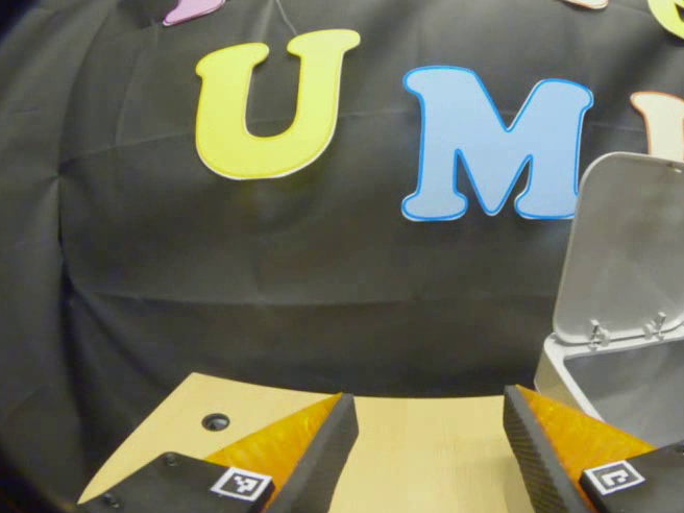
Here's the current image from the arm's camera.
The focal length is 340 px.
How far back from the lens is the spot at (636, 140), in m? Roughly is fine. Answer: 0.47m.
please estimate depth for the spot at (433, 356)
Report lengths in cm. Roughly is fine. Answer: 65cm.
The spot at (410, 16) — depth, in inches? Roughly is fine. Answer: 20in.
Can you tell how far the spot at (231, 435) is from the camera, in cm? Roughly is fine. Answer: 52cm.
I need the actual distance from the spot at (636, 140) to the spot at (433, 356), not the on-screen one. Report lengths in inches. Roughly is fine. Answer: 28in.
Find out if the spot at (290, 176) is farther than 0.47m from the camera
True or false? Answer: True.
